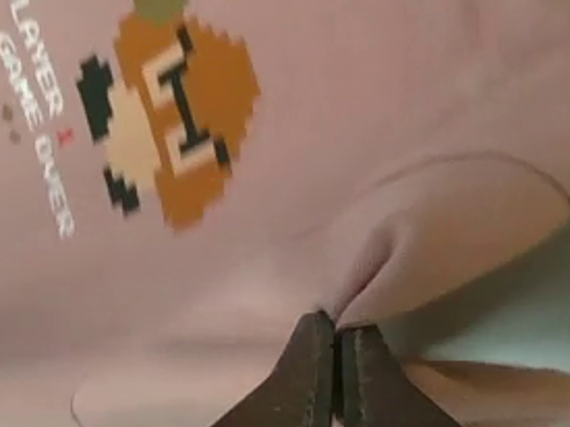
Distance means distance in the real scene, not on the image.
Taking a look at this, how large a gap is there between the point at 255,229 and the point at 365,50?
8.4 cm

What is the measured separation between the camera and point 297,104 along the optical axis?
0.307m

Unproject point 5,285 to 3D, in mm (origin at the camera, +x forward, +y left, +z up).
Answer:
(458, 153, -40)

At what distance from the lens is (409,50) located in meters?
0.269

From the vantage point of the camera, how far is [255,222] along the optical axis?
1.060ft

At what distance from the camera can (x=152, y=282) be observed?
1.206 ft

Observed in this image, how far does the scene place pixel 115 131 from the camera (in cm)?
38.1

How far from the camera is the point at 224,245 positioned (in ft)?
1.096

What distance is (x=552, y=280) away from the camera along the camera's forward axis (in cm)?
26.1

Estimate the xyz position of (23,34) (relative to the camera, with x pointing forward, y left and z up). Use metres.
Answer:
(0.412, 0.129, 0.089)

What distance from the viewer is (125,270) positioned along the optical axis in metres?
0.381

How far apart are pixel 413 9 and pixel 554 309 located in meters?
0.111

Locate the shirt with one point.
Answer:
(378, 258)
